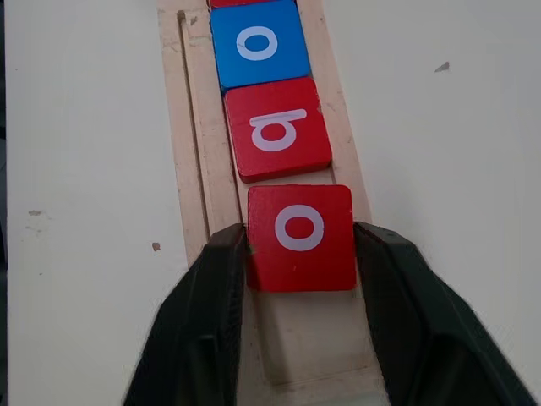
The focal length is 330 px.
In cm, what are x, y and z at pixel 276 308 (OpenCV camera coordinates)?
(0.3, 3.3, 10.3)

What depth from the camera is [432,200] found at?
0.396 ft

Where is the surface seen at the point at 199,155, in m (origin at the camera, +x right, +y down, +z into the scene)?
(-0.022, -0.016, 0.111)

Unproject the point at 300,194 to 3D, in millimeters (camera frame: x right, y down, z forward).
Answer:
(10, -2, 96)

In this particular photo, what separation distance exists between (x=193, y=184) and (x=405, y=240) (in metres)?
0.066

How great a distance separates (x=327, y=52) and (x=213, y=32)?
41mm

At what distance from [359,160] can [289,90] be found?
0.126 ft

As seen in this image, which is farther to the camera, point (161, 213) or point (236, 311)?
point (161, 213)

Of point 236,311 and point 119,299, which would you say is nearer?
point 236,311

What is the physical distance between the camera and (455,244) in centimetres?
11.8

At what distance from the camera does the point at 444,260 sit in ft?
0.384

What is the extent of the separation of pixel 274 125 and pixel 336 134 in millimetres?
23

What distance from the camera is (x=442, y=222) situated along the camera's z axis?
119 mm

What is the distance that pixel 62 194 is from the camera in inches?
4.95

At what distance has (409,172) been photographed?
123 millimetres

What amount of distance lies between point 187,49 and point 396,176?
88 millimetres

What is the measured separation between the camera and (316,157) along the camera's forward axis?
0.345ft

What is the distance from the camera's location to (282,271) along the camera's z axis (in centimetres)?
9.1

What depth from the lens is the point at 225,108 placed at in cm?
11.3

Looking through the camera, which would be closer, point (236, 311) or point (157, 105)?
point (236, 311)

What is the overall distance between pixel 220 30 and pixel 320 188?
2.50 inches
